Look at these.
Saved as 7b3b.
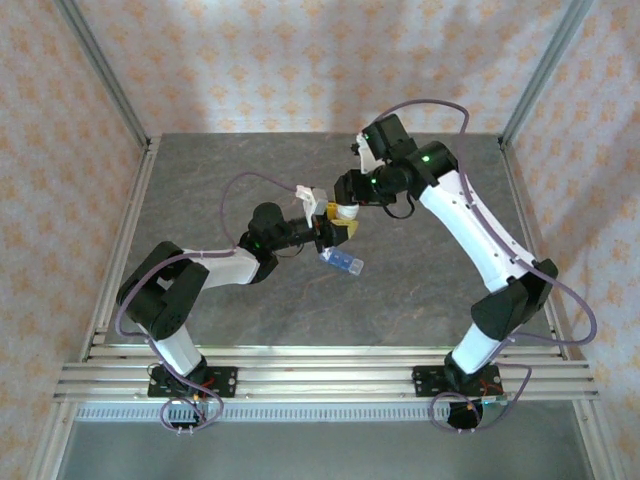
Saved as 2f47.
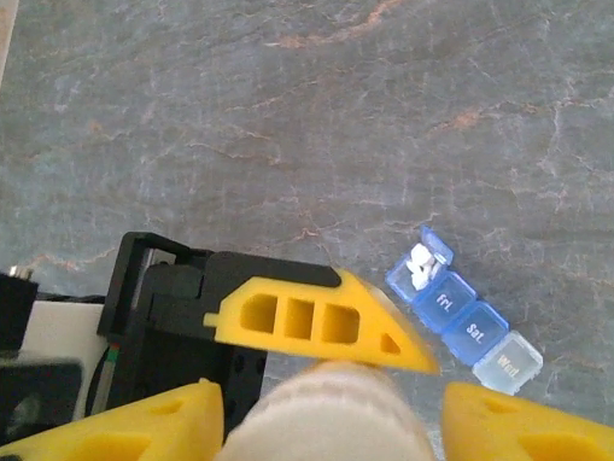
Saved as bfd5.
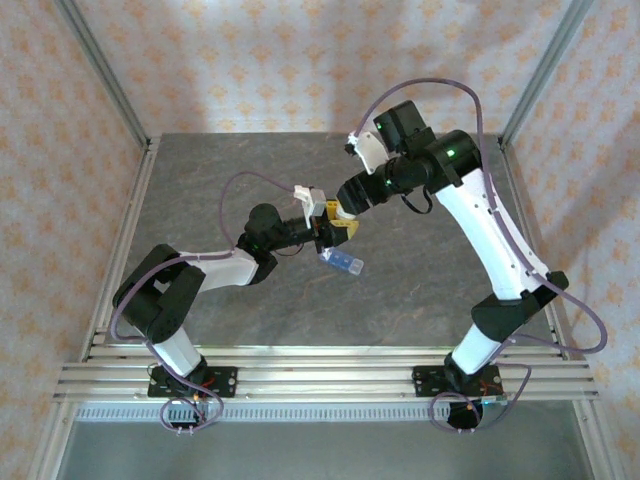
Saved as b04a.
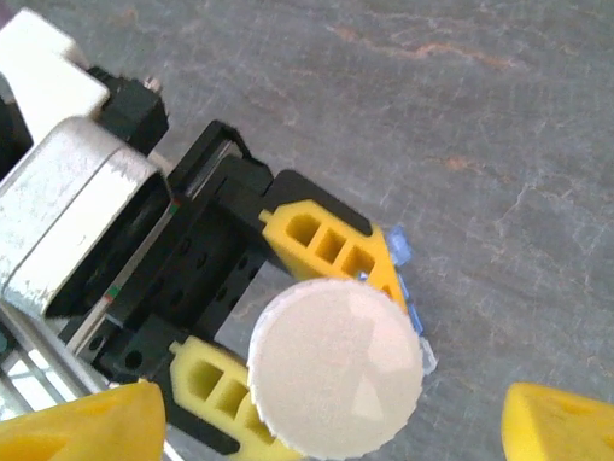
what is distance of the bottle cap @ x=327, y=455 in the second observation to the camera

roughly 7.3 centimetres

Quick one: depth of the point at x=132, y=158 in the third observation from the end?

roughly 48.1 centimetres

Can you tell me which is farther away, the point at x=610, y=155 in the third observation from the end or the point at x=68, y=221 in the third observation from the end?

the point at x=68, y=221 in the third observation from the end

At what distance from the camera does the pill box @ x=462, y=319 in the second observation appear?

roughly 31.3 centimetres

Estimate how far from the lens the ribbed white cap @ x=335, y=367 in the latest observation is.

roughly 10.6 centimetres

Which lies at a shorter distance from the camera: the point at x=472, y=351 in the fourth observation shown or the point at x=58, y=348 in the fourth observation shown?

the point at x=472, y=351 in the fourth observation shown

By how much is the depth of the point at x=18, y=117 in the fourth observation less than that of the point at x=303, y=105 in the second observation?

21.4 centimetres

